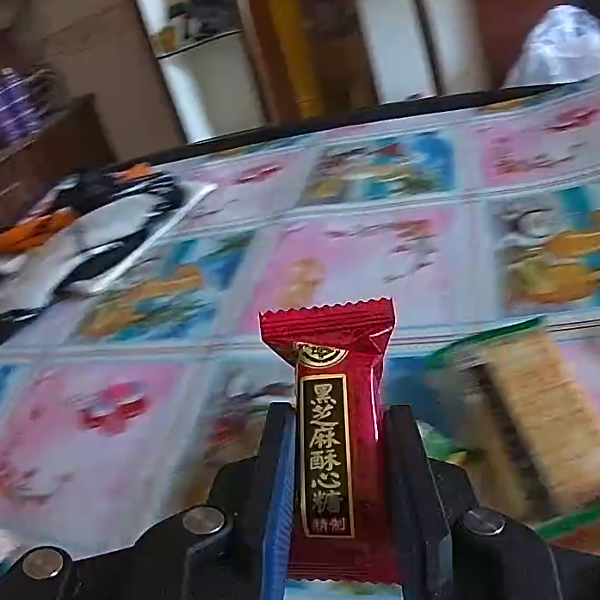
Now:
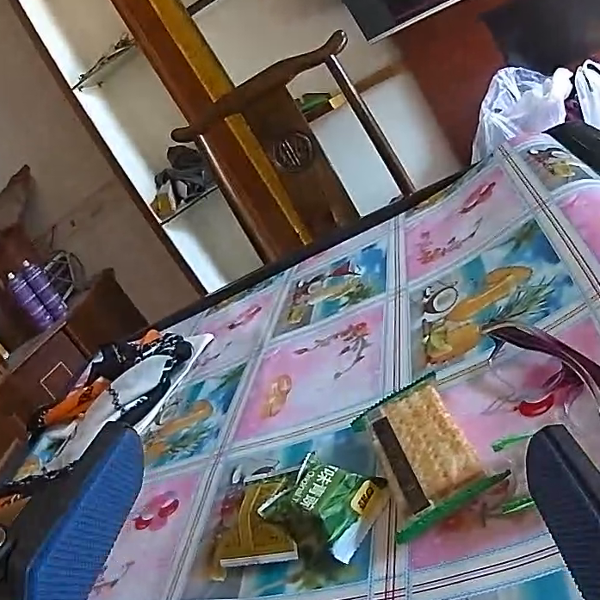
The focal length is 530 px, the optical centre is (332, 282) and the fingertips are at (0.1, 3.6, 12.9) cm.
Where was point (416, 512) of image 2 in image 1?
[543, 520]
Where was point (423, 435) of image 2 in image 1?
[543, 406]
